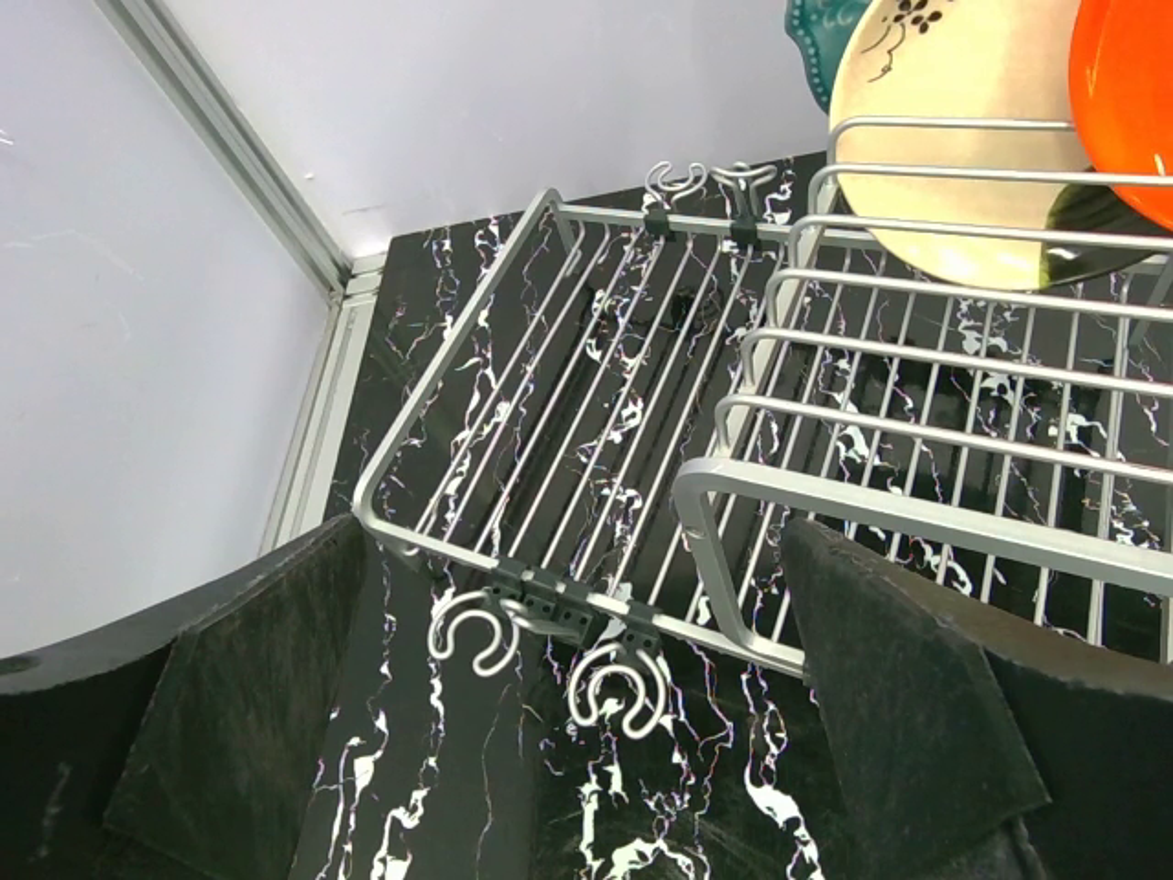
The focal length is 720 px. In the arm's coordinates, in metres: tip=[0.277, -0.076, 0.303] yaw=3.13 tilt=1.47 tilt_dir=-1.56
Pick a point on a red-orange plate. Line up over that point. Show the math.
Red-orange plate: at (1122, 41)
Going straight down, the gripper lands at: (717, 783)
Gap right in the image ≈ 0.182 m
Gap up in the image ≈ 0.186 m
Image right, in the arm's axes = (cos(yaw), sin(yaw)) = (cos(3.13), sin(3.13)) = (-1.000, 0.012)
Image up, in the arm's axes = (-sin(yaw), cos(yaw)) = (-0.012, -1.000)
Move = gap right × image right + gap up × image up = 0.182 × (-1.000, 0.012) + 0.186 × (-0.012, -1.000) = (-0.184, -0.184) m
New position = tip + move = (0.277, -0.076) + (-0.184, -0.184) = (0.093, -0.260) m
Length of the move = √((-0.184)² + (-0.184)²) = 0.260 m
Lined up before moving (within 0.02 m)? 0.260 ≥ 0.02, so no
